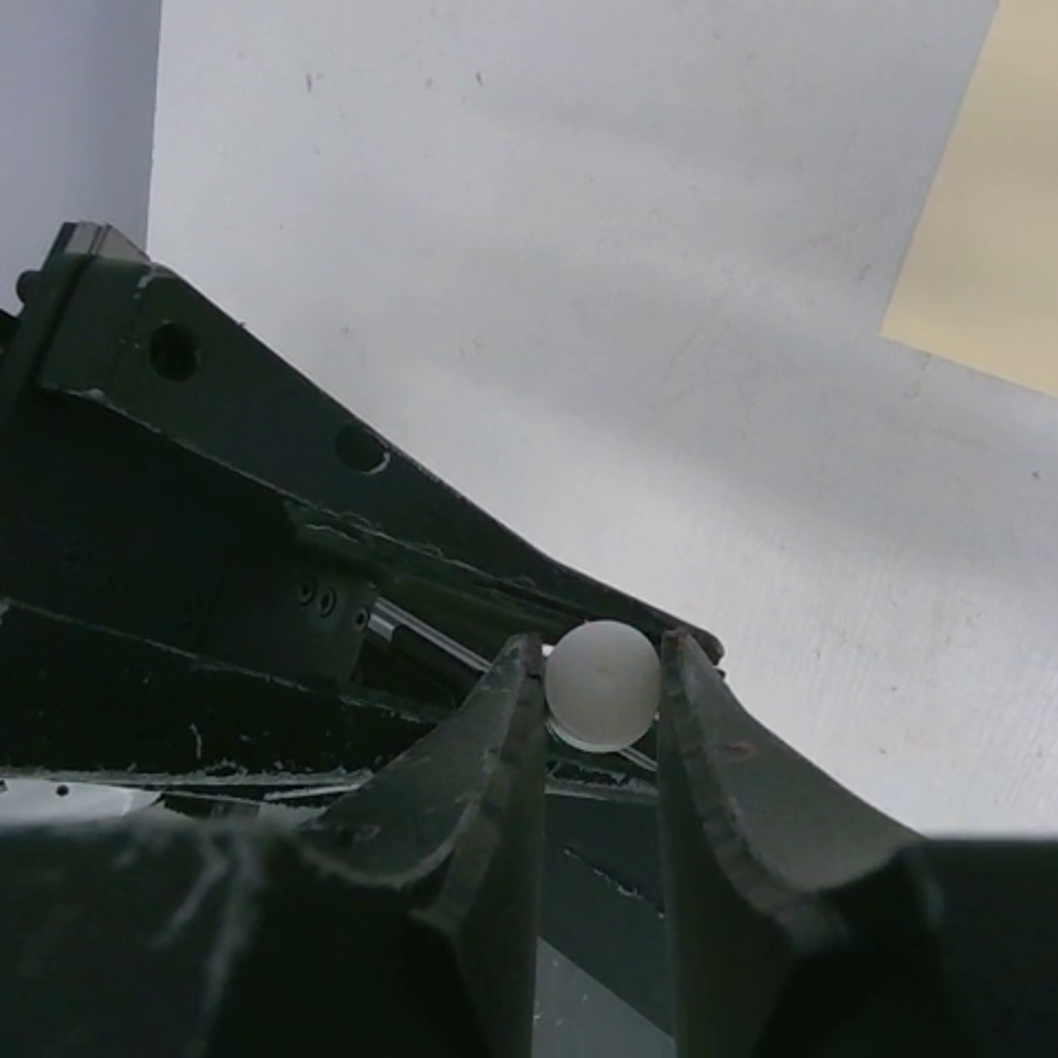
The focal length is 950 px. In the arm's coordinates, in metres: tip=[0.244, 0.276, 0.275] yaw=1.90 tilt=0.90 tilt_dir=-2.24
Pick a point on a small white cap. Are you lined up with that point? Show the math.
Small white cap: at (602, 662)
Spot straight below the gripper: (1005, 491)
Gap right in the picture ~ 0.007 m, after correcting for the viewing angle (in raw pixels, the point is left of the landing spot)
Gap up in the picture ~ 0.002 m
Picture right, in the arm's axes = (cos(yaw), sin(yaw)) = (cos(1.90), sin(1.90)) = (-0.323, 0.946)
Picture up, in the arm's axes = (-sin(yaw), cos(yaw)) = (-0.946, -0.323)
Move = gap right * picture right + gap up * picture up = 0.007 * (-0.323, 0.946) + 0.002 * (-0.946, -0.323) = (-0.004, 0.006) m
New position = tip + move = (0.244, 0.276) + (-0.004, 0.006) = (0.240, 0.282) m
Length of the move = sqrt((-0.004)**2 + 0.006**2) = 0.007 m
Lined up (within 0.02 m)? 0.007 < 0.02, so yes
